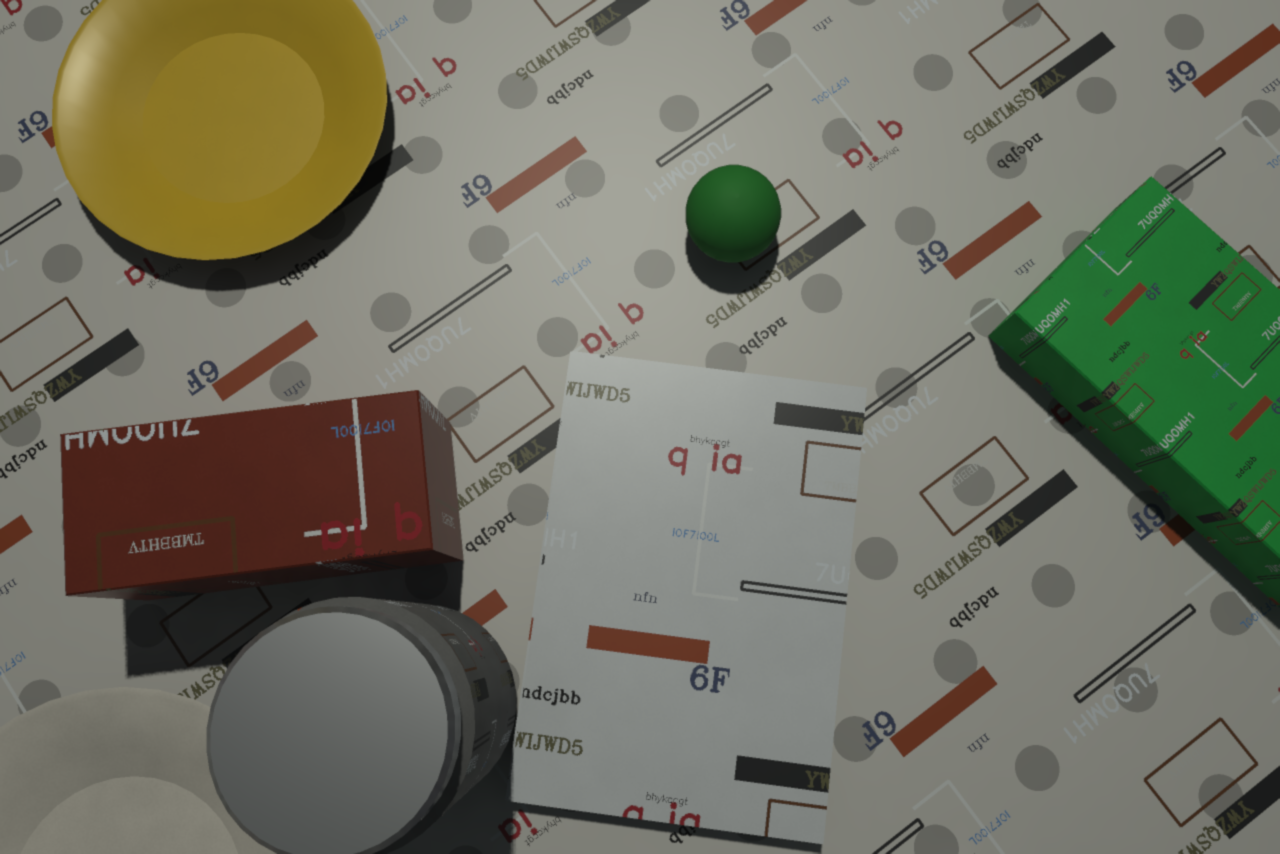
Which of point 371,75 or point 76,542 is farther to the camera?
point 371,75

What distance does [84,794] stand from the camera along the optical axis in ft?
1.535

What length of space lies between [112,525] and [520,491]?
0.165 meters

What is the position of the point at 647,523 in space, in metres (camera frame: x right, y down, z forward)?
(0.003, 0.042, 0.479)

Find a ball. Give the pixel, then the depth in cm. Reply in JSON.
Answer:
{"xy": [733, 213], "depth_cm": 47.3}

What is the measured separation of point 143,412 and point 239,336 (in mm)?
54

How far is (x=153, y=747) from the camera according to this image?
465mm

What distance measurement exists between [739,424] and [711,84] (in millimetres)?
168

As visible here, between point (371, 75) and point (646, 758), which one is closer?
point (646, 758)

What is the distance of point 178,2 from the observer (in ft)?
1.716

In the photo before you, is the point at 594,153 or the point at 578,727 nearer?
the point at 578,727

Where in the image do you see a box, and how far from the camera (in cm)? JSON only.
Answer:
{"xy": [259, 498], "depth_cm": 42.1}

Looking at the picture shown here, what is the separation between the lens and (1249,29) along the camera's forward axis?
53.1 cm

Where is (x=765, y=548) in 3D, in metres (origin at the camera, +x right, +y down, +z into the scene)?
(0.054, 0.052, 0.477)

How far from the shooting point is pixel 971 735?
47.4 centimetres

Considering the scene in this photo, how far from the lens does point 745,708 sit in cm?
46.5

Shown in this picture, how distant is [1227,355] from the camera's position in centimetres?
46.3

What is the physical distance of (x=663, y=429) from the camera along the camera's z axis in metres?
0.486

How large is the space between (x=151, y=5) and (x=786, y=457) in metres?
0.364
